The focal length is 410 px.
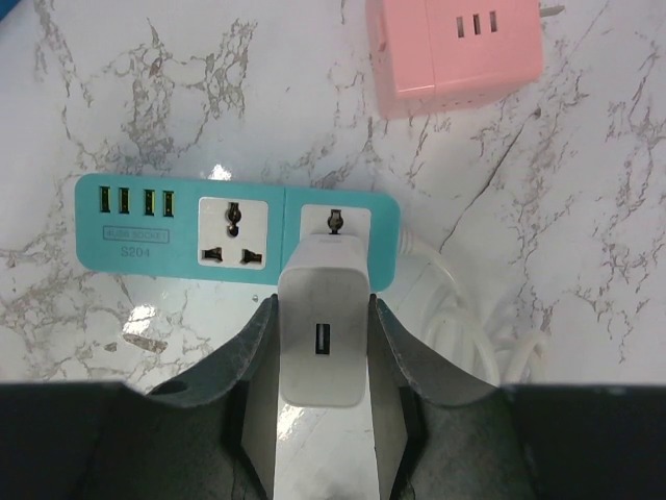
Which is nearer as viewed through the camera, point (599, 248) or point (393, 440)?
point (393, 440)

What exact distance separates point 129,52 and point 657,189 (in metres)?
0.29

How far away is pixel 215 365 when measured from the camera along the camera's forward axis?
8.8 cm

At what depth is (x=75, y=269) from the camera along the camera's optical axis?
0.23 metres

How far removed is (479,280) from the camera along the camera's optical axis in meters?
0.23

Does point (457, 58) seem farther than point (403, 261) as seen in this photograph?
No

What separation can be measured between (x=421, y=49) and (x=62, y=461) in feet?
0.54

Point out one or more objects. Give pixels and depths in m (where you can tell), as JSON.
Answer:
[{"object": "white cable", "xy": [479, 347]}, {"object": "pink adapter", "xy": [458, 47], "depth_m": 0.156}, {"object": "white plug", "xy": [323, 349], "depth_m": 0.139}]

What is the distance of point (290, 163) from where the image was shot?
22.2 cm

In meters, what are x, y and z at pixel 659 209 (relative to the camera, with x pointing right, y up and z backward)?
(0.182, 0.023, -0.223)

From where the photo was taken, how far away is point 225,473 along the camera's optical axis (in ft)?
0.22

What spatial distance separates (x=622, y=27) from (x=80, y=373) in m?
0.36

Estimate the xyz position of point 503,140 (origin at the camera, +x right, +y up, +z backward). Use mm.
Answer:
(93, 60, -218)

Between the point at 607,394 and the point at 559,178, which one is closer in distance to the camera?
the point at 607,394

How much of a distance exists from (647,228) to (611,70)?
0.09 metres

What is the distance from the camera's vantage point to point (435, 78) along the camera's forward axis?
0.16 m

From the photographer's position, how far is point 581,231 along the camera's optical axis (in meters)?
0.23

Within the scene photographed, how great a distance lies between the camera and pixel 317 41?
0.21 m
